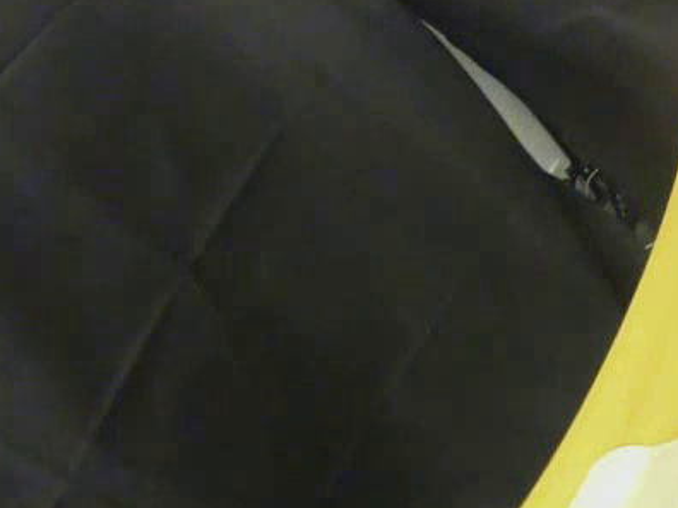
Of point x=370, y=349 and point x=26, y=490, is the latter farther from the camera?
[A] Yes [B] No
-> B
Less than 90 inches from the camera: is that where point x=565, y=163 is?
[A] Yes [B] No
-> A
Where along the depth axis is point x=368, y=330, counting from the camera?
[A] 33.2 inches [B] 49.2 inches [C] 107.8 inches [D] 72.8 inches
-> A
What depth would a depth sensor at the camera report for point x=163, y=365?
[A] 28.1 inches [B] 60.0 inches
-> A
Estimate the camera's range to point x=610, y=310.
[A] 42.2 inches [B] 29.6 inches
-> A
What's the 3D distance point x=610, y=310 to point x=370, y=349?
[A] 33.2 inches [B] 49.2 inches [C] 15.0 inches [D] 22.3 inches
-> D
